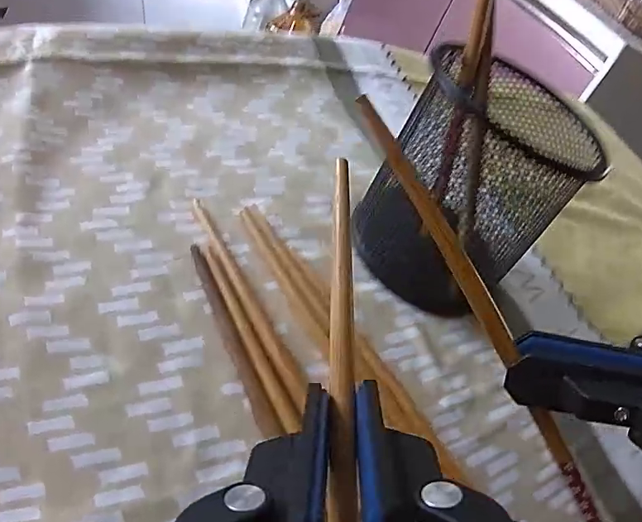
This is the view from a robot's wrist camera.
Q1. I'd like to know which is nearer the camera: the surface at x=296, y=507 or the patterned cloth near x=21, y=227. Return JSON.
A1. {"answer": "surface at x=296, y=507"}

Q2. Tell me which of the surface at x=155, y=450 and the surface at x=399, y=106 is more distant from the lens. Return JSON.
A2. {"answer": "surface at x=399, y=106"}

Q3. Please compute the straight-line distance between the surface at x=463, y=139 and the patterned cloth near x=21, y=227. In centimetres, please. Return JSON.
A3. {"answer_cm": 17.8}

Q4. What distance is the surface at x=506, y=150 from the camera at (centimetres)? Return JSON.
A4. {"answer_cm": 17.0}

